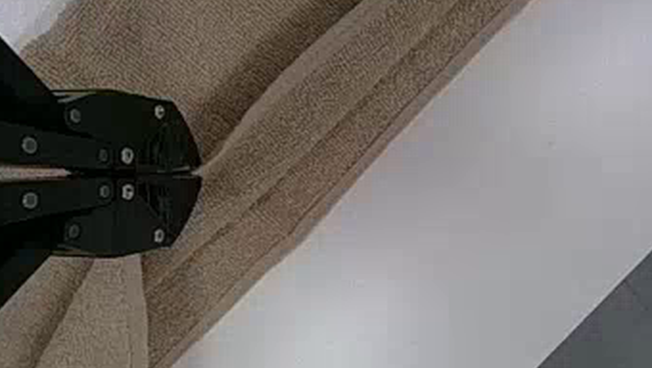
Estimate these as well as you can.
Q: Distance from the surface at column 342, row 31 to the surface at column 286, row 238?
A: 11.8 cm
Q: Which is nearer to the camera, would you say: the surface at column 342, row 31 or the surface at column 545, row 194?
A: the surface at column 342, row 31
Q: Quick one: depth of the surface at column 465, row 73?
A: 23.3 cm
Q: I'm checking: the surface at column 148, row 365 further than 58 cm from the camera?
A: no
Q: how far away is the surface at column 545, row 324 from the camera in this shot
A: 28.3 cm
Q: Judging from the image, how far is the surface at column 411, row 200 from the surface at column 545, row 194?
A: 9.0 cm
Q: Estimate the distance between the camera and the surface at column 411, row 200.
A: 24.6 cm
